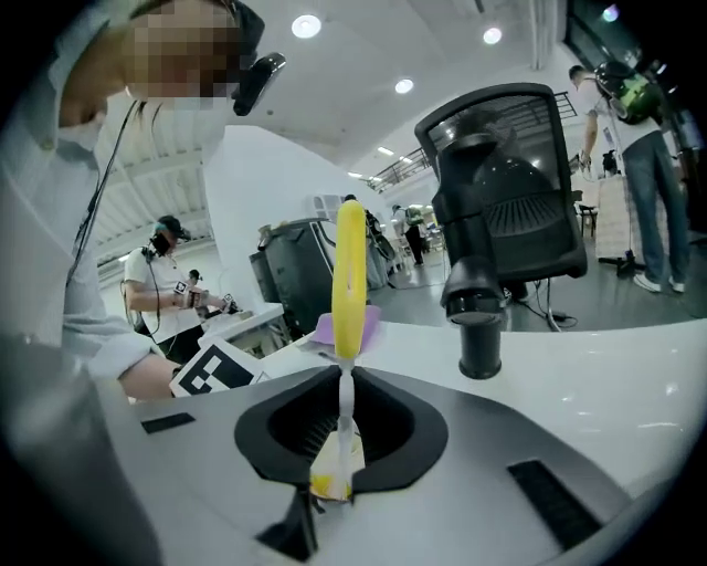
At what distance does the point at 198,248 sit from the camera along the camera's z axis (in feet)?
9.711

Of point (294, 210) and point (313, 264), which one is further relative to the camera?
point (294, 210)

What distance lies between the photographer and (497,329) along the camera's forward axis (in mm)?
121

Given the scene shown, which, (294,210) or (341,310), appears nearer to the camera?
(341,310)

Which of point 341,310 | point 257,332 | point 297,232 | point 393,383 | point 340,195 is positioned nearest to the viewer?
point 393,383

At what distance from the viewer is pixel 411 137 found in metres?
4.058

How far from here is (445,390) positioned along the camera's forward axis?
6.3 cm

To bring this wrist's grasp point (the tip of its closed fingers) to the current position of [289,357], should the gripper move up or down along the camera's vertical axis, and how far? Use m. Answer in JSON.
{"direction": "down", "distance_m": 0.093}

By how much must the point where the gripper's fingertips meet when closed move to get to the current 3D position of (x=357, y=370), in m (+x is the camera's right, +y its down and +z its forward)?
(0.010, -0.002, -0.014)

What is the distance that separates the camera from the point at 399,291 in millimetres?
2269

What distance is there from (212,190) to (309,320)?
147.9 cm

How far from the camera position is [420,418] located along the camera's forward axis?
4.9 cm

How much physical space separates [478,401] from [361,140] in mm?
6086

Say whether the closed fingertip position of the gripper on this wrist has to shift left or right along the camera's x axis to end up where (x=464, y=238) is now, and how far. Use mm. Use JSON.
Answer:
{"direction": "right", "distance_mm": 95}

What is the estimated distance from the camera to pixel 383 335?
0.276 m

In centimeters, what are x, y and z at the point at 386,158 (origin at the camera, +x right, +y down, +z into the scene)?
(112.1, -413.5, 469.3)

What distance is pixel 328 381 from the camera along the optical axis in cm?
8.7

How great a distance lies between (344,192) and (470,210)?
359.8 centimetres

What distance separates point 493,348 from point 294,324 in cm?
139.5

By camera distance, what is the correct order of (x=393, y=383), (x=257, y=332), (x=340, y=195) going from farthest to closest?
1. (x=340, y=195)
2. (x=257, y=332)
3. (x=393, y=383)

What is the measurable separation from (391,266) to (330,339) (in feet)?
11.246

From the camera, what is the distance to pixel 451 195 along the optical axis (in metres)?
0.109

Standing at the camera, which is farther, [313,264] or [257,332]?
[313,264]

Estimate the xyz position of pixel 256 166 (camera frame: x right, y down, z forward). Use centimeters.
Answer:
(-138.8, -172.0, 194.7)

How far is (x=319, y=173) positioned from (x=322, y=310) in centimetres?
285.3

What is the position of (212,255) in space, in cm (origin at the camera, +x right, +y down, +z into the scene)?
(-319.9, -64.9, 316.0)

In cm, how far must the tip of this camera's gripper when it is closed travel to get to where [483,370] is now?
14.1
